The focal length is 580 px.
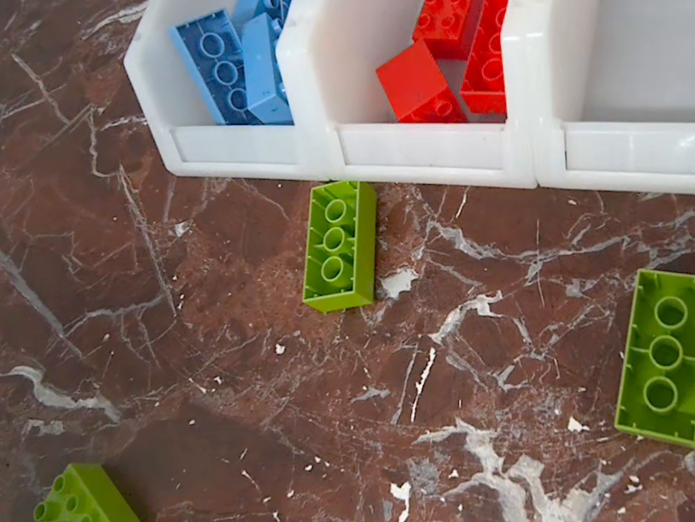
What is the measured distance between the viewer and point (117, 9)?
56.2cm

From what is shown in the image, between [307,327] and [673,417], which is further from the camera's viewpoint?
[307,327]

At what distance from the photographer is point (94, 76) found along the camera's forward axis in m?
0.54

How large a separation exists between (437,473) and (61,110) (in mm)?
440

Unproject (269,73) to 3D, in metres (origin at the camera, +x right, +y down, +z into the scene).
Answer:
(-0.040, -0.101, 0.354)

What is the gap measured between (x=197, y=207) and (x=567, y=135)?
264 mm

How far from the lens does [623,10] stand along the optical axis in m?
0.29

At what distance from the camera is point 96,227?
1.543ft

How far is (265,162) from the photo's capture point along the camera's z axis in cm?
35.3

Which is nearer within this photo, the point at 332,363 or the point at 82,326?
the point at 332,363

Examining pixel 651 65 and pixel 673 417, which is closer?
pixel 673 417

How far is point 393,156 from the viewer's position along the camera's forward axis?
0.30 m

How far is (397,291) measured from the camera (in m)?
0.32

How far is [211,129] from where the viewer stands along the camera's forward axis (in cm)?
37.0

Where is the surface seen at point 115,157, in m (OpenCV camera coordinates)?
(-0.163, -0.073, 0.488)

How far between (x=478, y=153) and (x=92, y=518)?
10.58 inches

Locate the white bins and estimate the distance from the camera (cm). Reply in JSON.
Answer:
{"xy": [418, 153], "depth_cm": 29.0}

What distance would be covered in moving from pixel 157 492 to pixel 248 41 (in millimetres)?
248
